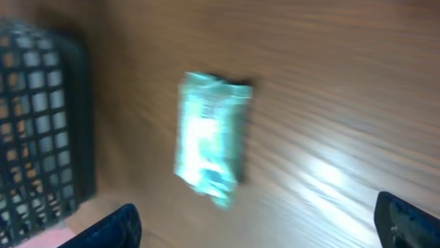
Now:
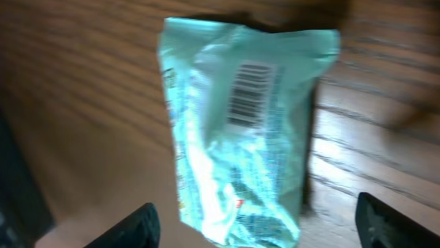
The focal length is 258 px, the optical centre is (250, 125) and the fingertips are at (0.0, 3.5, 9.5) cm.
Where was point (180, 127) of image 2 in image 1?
[183, 120]
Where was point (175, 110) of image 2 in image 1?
[184, 112]
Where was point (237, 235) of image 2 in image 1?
[202, 181]
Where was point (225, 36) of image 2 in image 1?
[210, 84]
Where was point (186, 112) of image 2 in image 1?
[188, 113]
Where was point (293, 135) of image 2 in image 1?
[228, 127]
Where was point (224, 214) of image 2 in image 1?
[197, 167]
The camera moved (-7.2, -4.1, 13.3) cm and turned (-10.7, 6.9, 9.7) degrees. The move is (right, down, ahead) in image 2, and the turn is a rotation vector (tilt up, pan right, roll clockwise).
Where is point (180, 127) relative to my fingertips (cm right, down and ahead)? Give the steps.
Same point in image 1: (183, 120)
Lens distortion: small
Without the rotation = (183, 120) rotated by (10.7, -6.9, -9.7) degrees = (143, 85)
Disparity in y = 85 - 127 = -42 px
Pixels from centre = 85 - 125 = -40 px
Depth = (focal length · move down - pixels from centre · move ahead) / disparity = (258 · (-4.1) - (-40) · 13.3) / (-42) = (-1057.8 - (-532)) / (-42) = -525.8 / (-42) = 12.5 cm
Right of the camera = (x - centre x) · depth / focal length = (180 - 250) · 12.5 / 258 = -3.4 cm
Down from the camera = (y - centre y) · depth / focal length = (127 - 125) · 12.5 / 258 = 0.1 cm
From the fingertips = (right, down, depth) - fingertips = (-3.4, 0.1, 12.5) - (0.0, 3.5, 9.5) = (-3.4, -3.4, 3.0) cm
If I closed now, would that point be between the fingertips? no
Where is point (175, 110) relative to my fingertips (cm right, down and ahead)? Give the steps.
Same point in image 1: (184, 112)
Lens distortion: small
Without the rotation = (184, 112) rotated by (10.7, -6.9, -9.7) degrees = (142, 76)
Disparity in y = 76 - 110 = -34 px
Pixels from centre = 76 - 125 = -49 px
Depth = (focal length · move down - pixels from centre · move ahead) / disparity = (258 · (-4.1) - (-49) · 13.3) / (-34) = (-1057.8 - (-651.7)) / (-34) = -406.1 / (-34) = 11.9 cm
Right of the camera = (x - centre x) · depth / focal length = (175 - 250) · 11.9 / 258 = -3.5 cm
Down from the camera = (y - centre y) · depth / focal length = (110 - 125) · 11.9 / 258 = -0.7 cm
From the fingertips = (right, down, depth) - fingertips = (-3.5, -0.7, 11.9) - (0.0, 3.5, 9.5) = (-3.5, -4.2, 2.4) cm
If I closed now, would that point be between the fingertips? no
